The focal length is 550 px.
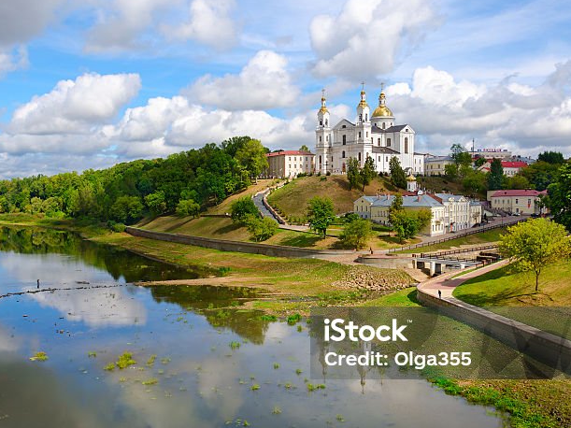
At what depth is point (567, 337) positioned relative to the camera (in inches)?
1370

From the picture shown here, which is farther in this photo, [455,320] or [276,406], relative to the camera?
[455,320]

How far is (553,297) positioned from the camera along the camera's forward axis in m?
44.3

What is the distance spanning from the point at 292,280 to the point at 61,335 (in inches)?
1246

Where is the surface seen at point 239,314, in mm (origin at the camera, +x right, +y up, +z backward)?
(-4143, -8987, -48585)

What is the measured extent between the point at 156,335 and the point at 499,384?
23638 millimetres

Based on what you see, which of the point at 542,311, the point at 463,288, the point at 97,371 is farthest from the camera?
the point at 463,288

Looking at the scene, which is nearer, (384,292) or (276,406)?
(276,406)

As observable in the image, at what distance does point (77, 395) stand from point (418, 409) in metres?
17.9

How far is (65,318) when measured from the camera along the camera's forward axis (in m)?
46.3

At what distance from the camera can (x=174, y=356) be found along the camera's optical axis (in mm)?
35812

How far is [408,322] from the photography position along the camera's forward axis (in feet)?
153

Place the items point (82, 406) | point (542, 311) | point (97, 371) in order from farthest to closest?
point (542, 311) → point (97, 371) → point (82, 406)

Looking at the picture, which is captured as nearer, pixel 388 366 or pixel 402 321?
pixel 388 366

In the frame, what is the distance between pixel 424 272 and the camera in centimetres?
6798

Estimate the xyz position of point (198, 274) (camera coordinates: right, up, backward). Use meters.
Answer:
(-12.00, -8.32, -74.42)

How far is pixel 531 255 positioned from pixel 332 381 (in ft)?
75.6

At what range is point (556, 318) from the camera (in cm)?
3948

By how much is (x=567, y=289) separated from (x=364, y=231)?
3117cm

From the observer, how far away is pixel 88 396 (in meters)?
28.4

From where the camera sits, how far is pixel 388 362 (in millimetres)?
36166

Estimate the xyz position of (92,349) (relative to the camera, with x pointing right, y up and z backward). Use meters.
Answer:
(-13.68, -9.58, -37.26)

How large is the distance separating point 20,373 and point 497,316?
105ft
